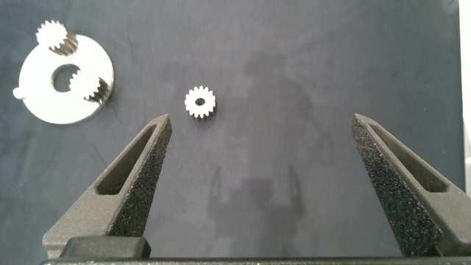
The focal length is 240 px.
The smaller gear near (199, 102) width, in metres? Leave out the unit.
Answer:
0.042
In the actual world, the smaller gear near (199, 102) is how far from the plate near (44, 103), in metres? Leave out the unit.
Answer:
0.234
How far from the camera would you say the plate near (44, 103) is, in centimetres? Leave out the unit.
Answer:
35.2
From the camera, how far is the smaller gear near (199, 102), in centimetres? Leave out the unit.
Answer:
33.5
